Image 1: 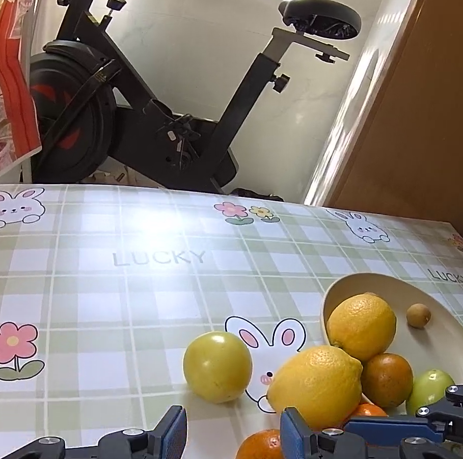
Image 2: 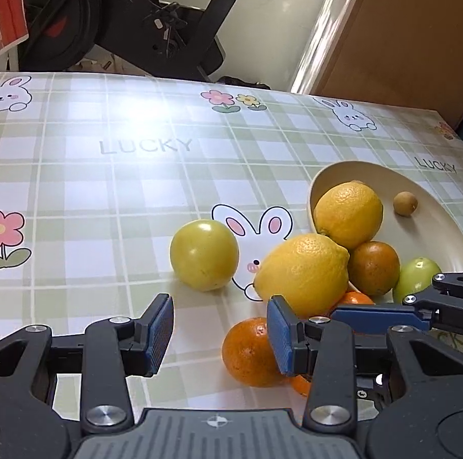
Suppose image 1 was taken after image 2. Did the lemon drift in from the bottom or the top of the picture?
the top
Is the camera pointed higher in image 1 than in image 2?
yes
